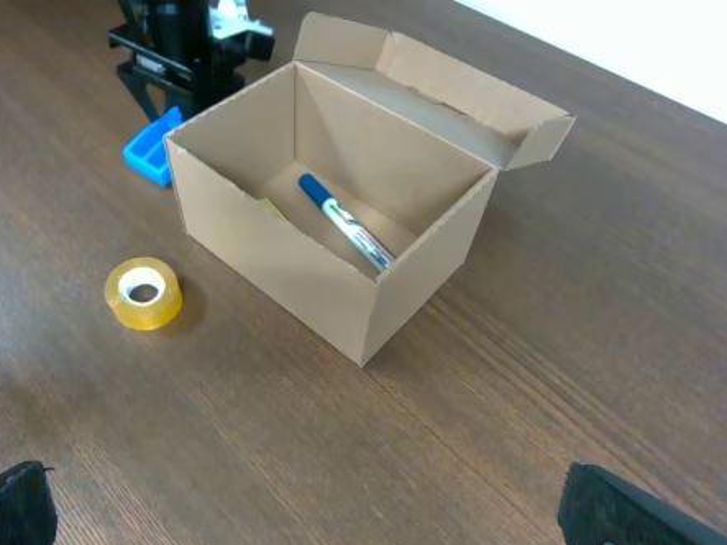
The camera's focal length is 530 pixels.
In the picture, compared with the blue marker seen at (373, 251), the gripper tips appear lower.
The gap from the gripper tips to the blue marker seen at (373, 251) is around 34.9 centimeters.
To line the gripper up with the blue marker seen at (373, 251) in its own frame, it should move 4.7 centimeters to the right and 7.8 centimeters down.
